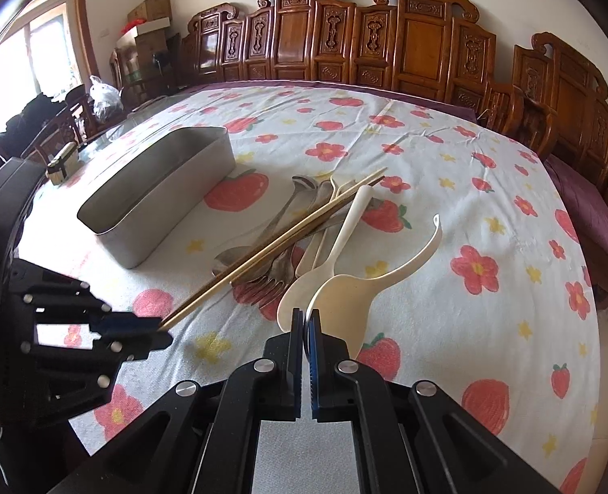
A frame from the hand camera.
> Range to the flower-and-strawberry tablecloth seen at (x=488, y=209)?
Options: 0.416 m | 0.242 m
0.242 m
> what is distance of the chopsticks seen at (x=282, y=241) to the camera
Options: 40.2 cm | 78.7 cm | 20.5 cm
20.5 cm
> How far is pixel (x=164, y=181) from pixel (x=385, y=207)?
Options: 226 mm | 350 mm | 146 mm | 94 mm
226 mm
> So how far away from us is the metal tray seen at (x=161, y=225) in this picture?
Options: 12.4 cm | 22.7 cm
22.7 cm
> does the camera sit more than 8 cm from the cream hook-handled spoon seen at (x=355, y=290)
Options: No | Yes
Yes
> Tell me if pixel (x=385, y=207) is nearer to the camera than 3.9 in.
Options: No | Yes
No
